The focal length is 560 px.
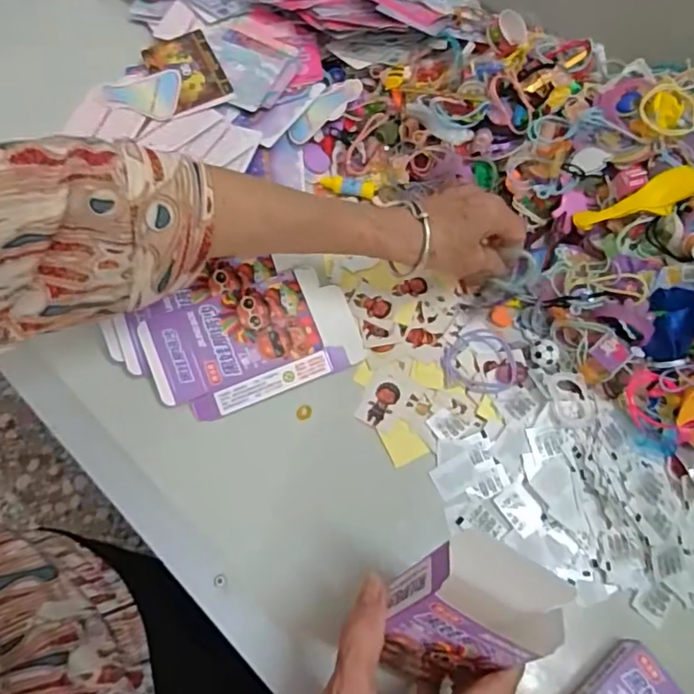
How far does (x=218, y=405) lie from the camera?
1.358 feet

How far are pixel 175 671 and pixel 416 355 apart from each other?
29.9cm

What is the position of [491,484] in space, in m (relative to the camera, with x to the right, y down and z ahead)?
(0.104, 0.096, 0.405)

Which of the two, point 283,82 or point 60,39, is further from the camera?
point 60,39

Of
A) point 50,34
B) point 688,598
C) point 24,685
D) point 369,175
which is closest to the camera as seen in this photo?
point 24,685

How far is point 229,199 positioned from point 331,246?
7.2 centimetres

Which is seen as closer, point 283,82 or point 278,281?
point 278,281

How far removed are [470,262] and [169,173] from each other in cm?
20.6

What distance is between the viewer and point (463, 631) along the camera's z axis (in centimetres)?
27.8

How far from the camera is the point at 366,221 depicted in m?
0.35

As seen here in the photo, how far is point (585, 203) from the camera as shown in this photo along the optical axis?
0.46 metres

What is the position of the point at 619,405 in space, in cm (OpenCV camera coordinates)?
(21.1, 4.3, 42.6)

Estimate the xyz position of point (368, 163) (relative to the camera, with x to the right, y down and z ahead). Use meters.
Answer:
(0.021, -0.171, 0.509)

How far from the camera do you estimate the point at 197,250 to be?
0.33 metres

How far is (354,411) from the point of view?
42.5 cm

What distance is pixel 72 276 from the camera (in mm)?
313

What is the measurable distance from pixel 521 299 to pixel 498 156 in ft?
0.43

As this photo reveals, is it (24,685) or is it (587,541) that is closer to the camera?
(24,685)

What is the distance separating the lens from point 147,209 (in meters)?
0.30

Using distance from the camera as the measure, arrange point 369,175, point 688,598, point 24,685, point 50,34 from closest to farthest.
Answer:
point 24,685, point 688,598, point 369,175, point 50,34

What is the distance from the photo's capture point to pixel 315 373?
43.0 cm

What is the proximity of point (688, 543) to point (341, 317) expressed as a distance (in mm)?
298

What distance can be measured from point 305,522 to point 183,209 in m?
0.22
